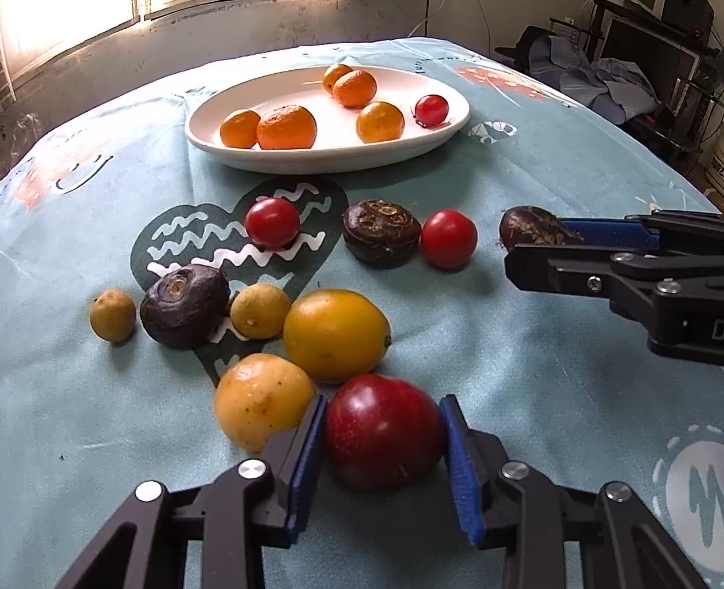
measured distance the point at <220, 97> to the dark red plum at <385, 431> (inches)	14
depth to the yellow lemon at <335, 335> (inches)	5
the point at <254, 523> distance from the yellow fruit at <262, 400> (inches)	2
